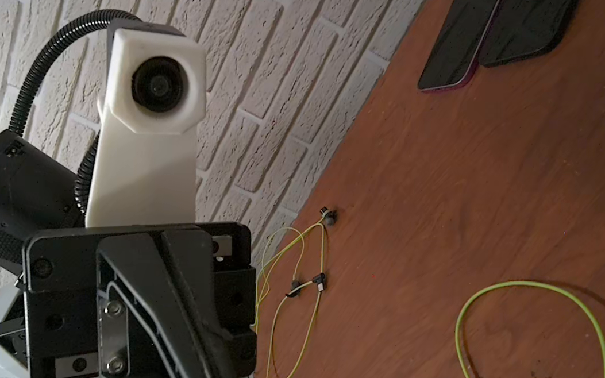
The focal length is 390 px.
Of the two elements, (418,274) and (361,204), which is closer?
(418,274)

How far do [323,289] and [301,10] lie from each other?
37.2 centimetres

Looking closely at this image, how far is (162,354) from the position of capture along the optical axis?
10.9cm

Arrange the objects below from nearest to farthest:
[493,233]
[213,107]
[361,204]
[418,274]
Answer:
1. [493,233]
2. [418,274]
3. [361,204]
4. [213,107]

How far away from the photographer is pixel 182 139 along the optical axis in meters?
0.16

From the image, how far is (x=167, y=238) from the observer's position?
149 mm

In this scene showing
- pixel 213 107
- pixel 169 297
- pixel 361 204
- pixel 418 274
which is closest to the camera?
pixel 169 297

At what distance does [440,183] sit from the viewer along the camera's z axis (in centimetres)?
38.6

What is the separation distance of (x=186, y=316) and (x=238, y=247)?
72mm

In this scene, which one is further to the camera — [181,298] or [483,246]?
[483,246]

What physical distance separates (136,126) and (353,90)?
1.727 ft

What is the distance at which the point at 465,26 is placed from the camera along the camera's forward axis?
0.44 m

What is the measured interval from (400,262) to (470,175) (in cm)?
9.3

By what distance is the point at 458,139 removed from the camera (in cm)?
39.2

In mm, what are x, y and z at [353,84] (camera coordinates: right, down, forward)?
(70, -147, 637)

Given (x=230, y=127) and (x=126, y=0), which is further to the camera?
(x=230, y=127)

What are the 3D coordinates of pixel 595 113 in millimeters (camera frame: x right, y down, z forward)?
(183, -43, 296)

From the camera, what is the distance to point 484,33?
41.1 centimetres

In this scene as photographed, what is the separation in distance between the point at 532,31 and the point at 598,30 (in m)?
0.05

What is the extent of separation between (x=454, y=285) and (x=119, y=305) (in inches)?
10.62

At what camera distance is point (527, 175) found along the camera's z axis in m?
0.32

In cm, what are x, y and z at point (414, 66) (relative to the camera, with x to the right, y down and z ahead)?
(12.6, -13.4, 51.0)

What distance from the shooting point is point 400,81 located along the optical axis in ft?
1.71
